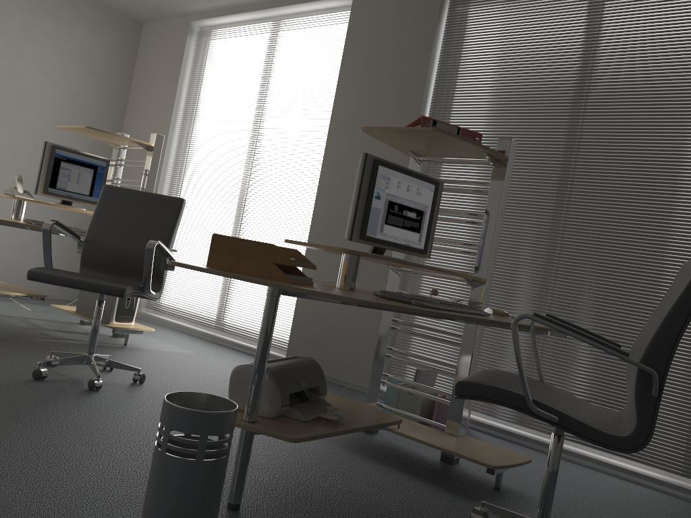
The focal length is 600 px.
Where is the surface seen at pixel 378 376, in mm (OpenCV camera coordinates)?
(173, 606, 3099)

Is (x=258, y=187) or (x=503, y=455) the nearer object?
(x=503, y=455)

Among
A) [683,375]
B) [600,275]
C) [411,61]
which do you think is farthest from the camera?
[411,61]

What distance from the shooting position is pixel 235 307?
510 centimetres

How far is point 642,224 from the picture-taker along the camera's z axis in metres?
3.31

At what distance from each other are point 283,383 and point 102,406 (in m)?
1.16

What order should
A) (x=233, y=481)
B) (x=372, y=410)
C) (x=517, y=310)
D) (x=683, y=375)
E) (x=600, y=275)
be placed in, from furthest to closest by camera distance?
(x=517, y=310) → (x=600, y=275) → (x=683, y=375) → (x=372, y=410) → (x=233, y=481)

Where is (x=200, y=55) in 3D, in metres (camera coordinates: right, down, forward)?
(-1.42, -1.98, 5.83)

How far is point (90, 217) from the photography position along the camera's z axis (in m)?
6.16

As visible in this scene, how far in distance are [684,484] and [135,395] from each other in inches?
111

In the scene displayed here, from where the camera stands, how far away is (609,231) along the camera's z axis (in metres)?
3.41

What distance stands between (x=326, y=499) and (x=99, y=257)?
2.01 metres

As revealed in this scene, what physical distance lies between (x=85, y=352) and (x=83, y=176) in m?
1.35

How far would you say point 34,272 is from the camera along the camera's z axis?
2.87 m

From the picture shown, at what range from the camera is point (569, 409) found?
1.81 meters

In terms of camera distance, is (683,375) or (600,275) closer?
(683,375)

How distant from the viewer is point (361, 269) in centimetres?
429

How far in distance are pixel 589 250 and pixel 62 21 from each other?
5151 millimetres

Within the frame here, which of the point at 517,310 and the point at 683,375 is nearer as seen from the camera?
the point at 683,375

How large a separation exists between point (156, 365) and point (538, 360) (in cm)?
249

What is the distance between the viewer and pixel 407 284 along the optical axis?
4142 millimetres

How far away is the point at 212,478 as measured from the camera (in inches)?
63.9

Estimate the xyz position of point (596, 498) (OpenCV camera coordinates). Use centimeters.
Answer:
(114, 108, 270)
